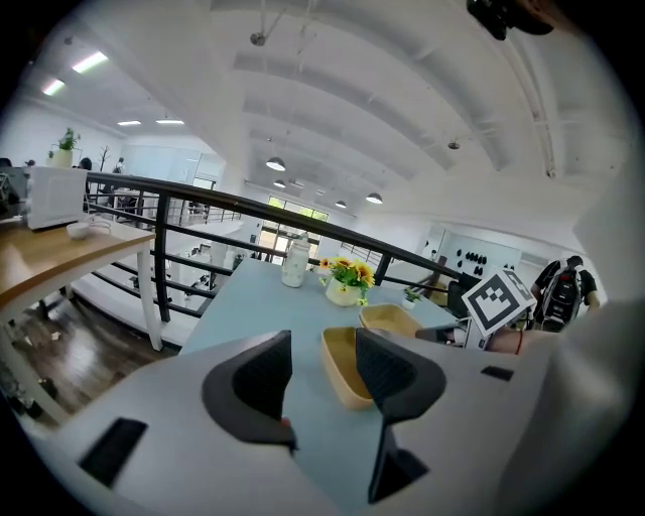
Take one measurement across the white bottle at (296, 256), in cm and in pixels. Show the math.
True span ≈ 17.9 cm
Opposite edges: (290, 285), (301, 235)
Span in pixels = √((301 - 290)² + (285 - 235)²) = 51 px
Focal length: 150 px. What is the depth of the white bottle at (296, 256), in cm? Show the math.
Depth = focal length · true span / span in pixels = 150 · 17.9 / 51 = 52.6 cm
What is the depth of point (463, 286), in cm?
127.5
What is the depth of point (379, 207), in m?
5.58
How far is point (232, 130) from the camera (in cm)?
289.6
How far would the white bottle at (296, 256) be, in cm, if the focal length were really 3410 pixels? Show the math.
Depth = focal length · true span / span in pixels = 3410 · 17.9 / 51 = 1196.8 cm
